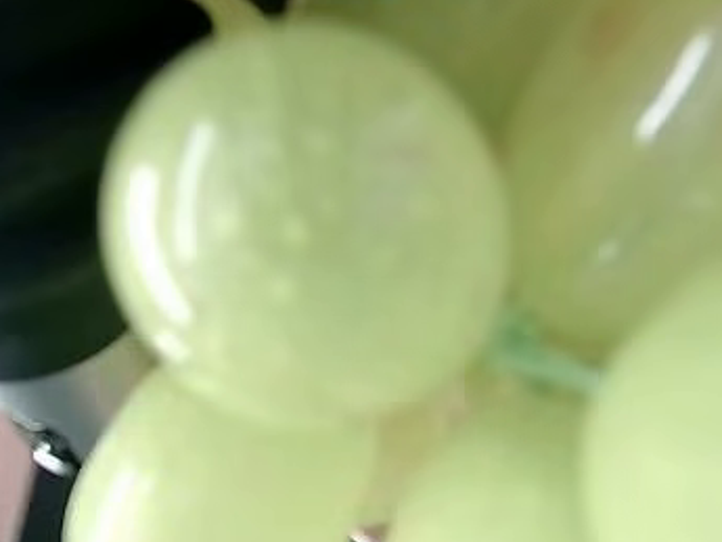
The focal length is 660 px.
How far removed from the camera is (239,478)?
69 mm

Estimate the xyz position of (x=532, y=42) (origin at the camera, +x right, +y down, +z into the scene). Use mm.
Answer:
(16, -22, 68)

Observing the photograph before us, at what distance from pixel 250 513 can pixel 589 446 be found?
3.6 centimetres

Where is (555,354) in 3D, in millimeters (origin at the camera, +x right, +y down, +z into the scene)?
(19, 8, 65)

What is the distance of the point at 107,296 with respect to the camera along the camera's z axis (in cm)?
7.3

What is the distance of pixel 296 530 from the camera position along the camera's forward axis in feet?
0.24

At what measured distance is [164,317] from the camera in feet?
0.19

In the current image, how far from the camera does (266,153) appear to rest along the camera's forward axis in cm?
5.4

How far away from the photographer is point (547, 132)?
0.209 feet

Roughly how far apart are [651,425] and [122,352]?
2.35 inches

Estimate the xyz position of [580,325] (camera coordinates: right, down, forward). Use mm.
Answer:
(20, 5, 63)

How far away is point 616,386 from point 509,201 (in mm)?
19

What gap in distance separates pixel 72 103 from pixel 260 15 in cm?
2.0

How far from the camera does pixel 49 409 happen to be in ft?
0.27

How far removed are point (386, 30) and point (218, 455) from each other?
0.04 m

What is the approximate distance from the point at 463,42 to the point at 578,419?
0.04 m

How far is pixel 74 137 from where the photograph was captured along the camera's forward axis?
56mm

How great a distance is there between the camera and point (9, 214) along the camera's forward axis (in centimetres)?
5.9
